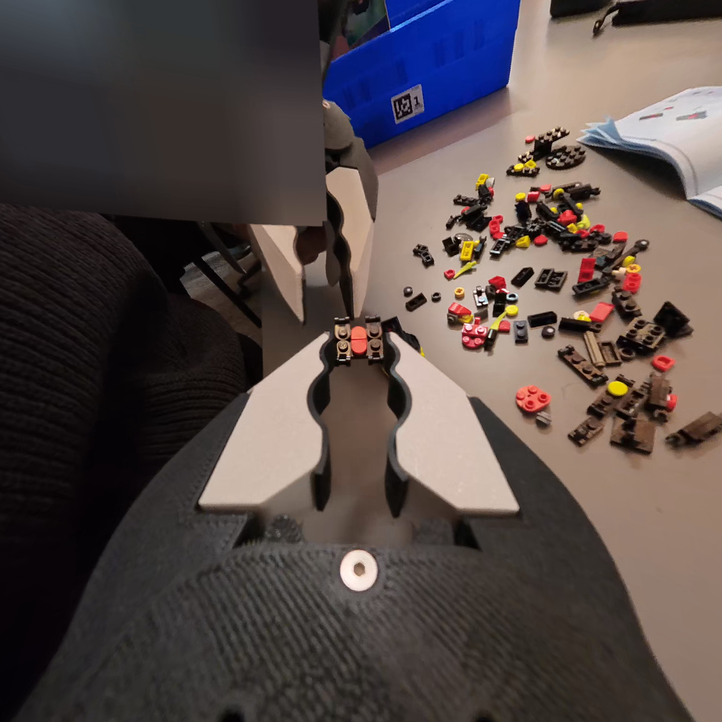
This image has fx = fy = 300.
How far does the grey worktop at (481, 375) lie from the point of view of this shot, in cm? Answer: 20.0 centimetres
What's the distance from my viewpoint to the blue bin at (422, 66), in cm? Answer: 36.3 centimetres
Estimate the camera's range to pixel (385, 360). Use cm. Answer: 13.2 centimetres
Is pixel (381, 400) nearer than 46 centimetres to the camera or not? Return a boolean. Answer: True
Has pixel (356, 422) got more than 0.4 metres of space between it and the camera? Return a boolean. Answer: False
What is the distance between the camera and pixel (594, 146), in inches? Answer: 11.1 inches
